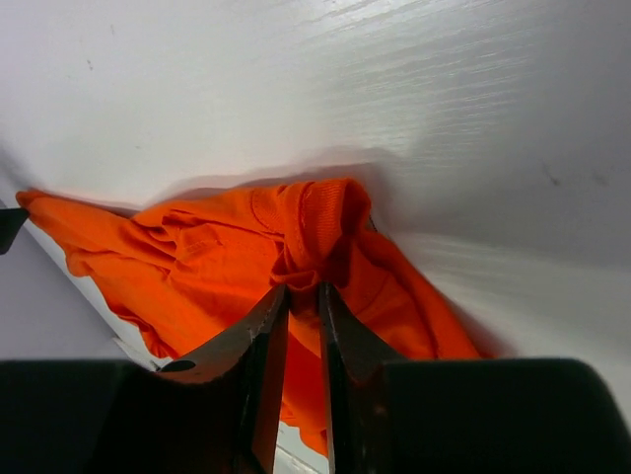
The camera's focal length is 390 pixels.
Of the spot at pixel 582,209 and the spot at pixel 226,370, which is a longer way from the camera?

The spot at pixel 582,209

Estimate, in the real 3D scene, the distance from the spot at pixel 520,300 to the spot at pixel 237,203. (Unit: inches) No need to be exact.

Approximately 5 in

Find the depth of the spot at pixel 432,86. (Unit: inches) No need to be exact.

Approximately 4 in

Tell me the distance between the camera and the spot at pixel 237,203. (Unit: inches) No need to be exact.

Approximately 7 in

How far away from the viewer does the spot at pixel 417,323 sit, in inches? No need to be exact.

Approximately 6 in

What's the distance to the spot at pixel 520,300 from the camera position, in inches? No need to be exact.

Approximately 5 in

